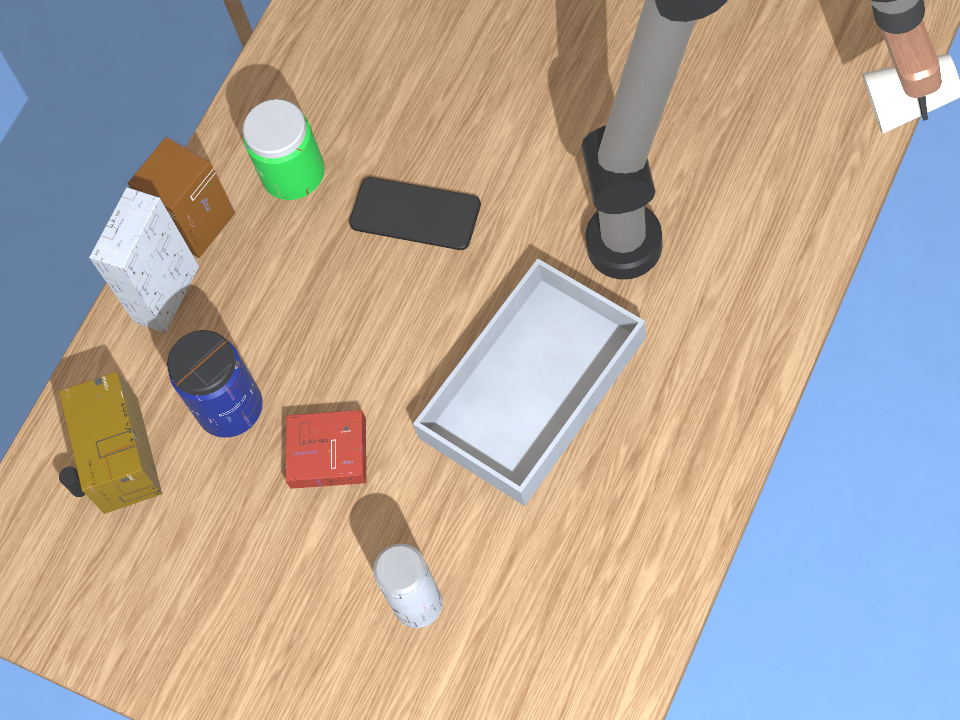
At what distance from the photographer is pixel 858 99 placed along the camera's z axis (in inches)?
81.45

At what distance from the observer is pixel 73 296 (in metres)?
3.083

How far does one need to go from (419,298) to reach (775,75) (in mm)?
500

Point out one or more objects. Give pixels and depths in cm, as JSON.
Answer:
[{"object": "phone", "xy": [415, 213], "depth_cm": 206.5}, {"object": "cylinder", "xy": [71, 481], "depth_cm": 194.3}]

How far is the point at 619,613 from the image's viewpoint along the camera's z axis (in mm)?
1856

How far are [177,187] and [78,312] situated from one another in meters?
1.149

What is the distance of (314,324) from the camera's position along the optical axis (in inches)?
79.99

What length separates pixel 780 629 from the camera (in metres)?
2.709

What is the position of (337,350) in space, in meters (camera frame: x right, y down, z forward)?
(-0.162, -0.011, 2.015)

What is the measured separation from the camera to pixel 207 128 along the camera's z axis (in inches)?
84.84

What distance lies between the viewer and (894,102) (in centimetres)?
179.0

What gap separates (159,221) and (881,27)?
79.5cm

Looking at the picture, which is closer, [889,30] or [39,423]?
[889,30]

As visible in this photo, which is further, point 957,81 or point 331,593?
point 331,593

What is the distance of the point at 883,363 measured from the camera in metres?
2.863

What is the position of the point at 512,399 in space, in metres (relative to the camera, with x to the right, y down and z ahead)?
(0.036, 0.044, 1.963)

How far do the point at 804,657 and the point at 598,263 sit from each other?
96.0cm
